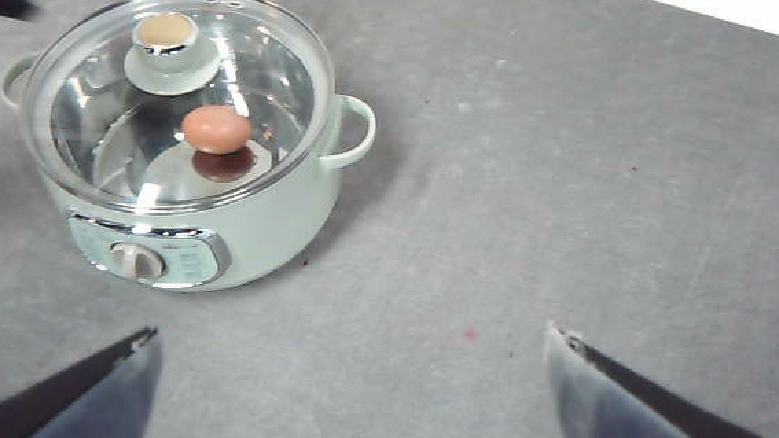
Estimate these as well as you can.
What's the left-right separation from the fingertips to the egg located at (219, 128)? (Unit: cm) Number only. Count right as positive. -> -11.6
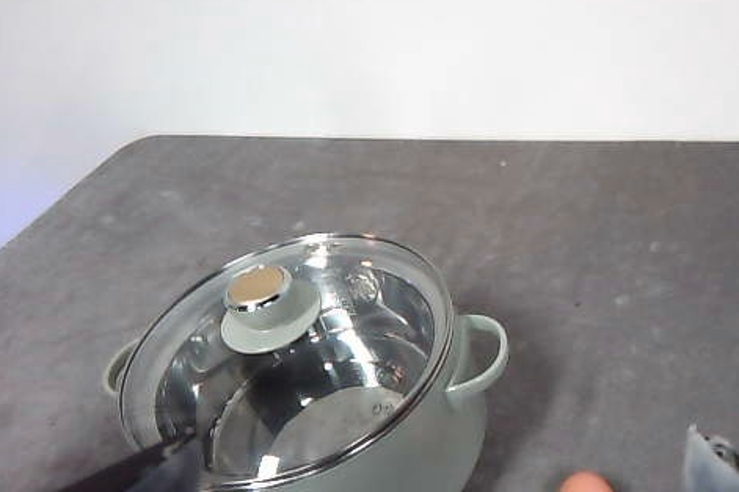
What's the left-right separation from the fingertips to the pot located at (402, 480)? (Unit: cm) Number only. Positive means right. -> -3.6
